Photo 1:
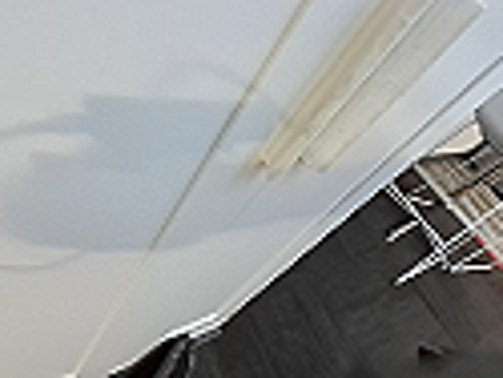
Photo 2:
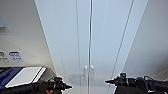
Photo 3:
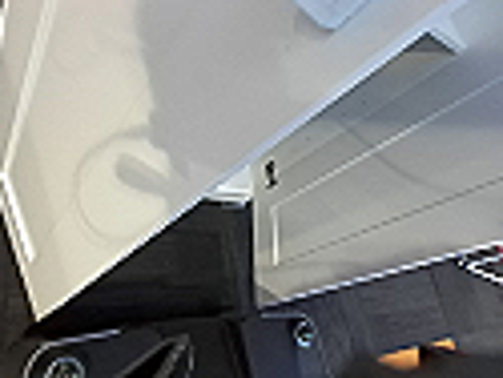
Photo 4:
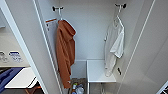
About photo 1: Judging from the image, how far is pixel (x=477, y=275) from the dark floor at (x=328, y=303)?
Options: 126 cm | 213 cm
126 cm

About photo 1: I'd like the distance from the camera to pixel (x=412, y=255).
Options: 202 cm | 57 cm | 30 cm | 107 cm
202 cm

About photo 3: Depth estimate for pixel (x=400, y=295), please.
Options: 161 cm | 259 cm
161 cm

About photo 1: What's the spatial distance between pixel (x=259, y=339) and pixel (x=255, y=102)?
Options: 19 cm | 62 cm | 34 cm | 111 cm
111 cm

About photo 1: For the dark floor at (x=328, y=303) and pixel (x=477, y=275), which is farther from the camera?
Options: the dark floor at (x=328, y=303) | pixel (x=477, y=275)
pixel (x=477, y=275)

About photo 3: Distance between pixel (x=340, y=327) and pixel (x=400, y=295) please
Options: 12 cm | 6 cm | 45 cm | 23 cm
45 cm

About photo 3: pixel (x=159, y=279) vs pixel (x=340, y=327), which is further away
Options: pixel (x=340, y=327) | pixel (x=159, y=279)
pixel (x=340, y=327)

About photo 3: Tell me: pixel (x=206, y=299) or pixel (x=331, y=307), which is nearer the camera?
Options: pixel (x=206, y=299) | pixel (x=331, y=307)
pixel (x=206, y=299)

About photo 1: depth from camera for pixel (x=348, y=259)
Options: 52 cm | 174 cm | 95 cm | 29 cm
174 cm

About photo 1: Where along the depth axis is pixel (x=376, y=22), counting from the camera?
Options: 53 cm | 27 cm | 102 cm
27 cm

